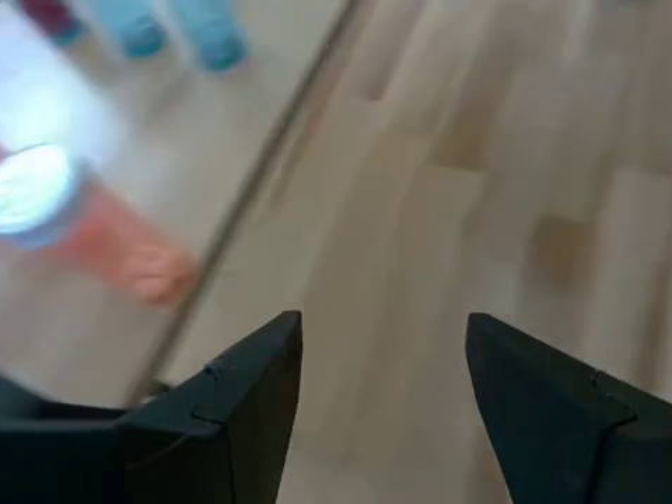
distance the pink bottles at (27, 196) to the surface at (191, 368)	16.5 cm
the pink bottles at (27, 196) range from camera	16.7 cm
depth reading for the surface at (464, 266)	29.3 cm
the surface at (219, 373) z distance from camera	7.3 cm
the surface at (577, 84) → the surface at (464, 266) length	17.3 cm
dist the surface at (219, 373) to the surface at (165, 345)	9.4 cm
